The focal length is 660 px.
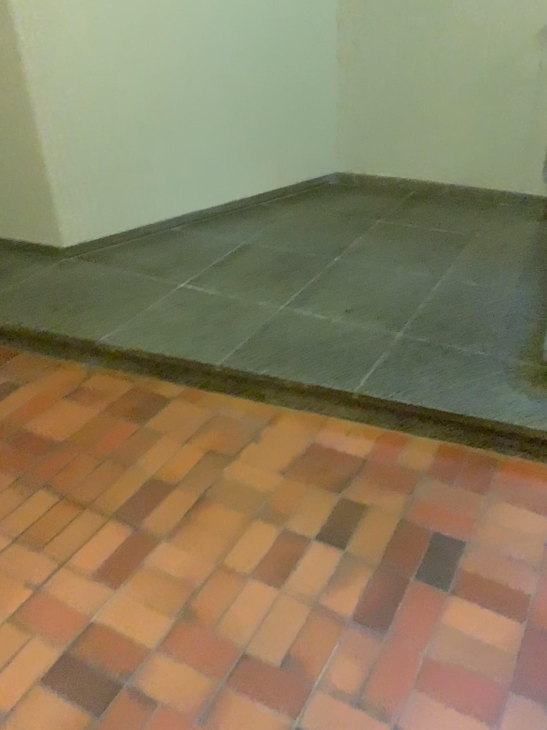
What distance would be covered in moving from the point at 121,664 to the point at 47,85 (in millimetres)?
2550

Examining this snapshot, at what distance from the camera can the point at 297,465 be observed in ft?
7.42

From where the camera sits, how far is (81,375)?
2770 millimetres

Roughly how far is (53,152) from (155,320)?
1067 mm

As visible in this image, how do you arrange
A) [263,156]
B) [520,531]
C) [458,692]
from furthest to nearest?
[263,156] > [520,531] > [458,692]

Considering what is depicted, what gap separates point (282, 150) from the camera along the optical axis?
13.3 ft

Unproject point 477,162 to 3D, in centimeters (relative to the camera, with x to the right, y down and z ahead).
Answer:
(121, -120, 389)

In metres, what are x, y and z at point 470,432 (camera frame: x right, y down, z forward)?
(0.68, 0.23, 2.27)

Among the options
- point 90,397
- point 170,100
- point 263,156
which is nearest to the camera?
point 90,397

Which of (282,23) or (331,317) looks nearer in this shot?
(331,317)

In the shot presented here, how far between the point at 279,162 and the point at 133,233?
1.07 m

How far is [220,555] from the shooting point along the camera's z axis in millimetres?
1950

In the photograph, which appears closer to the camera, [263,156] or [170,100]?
[170,100]

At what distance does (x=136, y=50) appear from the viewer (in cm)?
323

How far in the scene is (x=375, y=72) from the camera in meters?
3.92

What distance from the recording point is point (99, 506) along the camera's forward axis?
2144 mm

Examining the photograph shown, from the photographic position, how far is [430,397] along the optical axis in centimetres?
231

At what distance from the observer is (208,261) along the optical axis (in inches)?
132

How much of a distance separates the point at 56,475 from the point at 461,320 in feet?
5.56

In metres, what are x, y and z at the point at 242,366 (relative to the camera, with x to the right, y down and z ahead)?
(-0.12, 0.01, 2.53)

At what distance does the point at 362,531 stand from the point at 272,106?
2787 millimetres

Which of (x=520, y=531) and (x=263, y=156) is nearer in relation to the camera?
(x=520, y=531)

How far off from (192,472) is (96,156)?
6.20 ft
